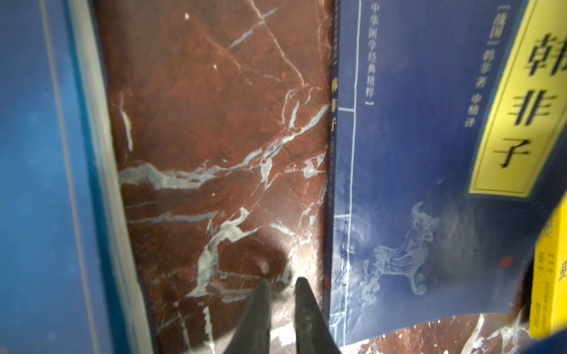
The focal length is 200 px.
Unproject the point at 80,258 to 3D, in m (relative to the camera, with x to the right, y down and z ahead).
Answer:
(-0.062, 0.024, 0.060)

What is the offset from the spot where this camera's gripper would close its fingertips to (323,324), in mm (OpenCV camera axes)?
(14, -4, -29)

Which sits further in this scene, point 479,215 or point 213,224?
point 479,215

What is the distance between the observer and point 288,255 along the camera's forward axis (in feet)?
0.34

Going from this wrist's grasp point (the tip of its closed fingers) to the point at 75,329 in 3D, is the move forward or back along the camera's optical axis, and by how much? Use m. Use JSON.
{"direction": "back", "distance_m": 0.034}

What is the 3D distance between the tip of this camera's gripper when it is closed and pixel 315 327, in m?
0.03

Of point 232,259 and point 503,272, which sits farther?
point 503,272

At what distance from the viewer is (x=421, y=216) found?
0.11 meters

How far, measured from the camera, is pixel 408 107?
100mm

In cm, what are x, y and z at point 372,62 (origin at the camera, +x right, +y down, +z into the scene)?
(4.3, -5.1, 9.5)

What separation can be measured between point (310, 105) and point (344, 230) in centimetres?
6.2

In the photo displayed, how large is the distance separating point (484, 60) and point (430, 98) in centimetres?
3.2

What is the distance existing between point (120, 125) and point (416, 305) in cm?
17.3

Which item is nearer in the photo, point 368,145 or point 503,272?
point 368,145

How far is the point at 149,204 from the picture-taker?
3.19 inches

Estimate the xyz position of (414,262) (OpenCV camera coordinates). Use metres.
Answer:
(0.074, 0.046, 0.110)

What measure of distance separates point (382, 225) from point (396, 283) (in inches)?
1.33

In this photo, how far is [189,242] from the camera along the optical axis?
0.285 ft

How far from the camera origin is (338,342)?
109 mm

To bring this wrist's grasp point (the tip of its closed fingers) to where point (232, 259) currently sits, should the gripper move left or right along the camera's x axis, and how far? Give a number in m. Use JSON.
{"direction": "left", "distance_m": 0.024}

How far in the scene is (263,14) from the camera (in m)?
0.09

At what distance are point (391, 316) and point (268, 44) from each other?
0.15 metres

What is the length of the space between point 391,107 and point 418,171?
3.5cm

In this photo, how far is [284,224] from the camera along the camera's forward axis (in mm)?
101

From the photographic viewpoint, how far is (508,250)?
0.12 m
